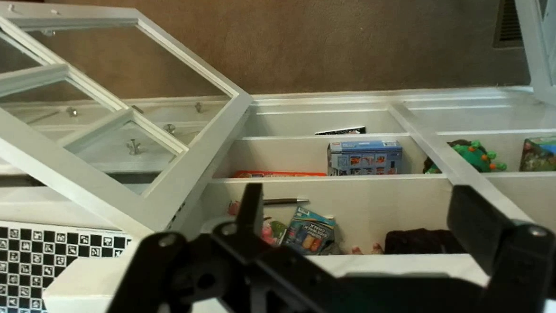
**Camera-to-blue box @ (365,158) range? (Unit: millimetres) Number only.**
931

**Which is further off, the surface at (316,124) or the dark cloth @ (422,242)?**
surface at (316,124)

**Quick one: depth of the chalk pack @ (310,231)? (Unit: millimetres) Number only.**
741

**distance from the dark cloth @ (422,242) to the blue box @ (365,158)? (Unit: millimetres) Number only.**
291

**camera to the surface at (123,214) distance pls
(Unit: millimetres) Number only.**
478

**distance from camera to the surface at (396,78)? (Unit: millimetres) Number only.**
1280

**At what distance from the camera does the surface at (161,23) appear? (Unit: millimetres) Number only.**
1312

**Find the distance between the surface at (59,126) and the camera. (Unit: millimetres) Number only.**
586

